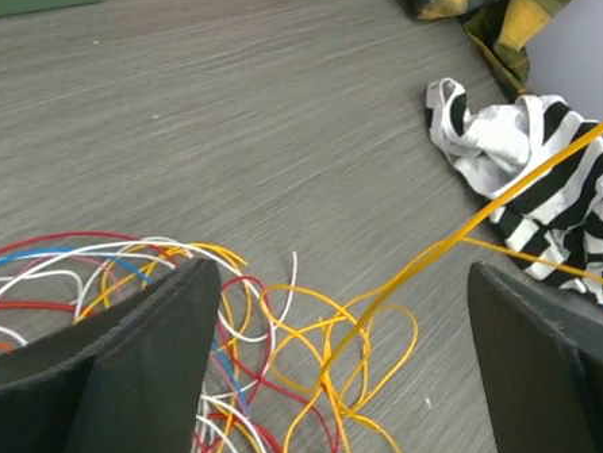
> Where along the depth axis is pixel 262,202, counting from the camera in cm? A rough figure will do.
38 centimetres.
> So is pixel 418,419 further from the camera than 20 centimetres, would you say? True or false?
True.
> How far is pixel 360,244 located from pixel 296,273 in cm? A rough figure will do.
6 centimetres.
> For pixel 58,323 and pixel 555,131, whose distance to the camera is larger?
Pixel 555,131.
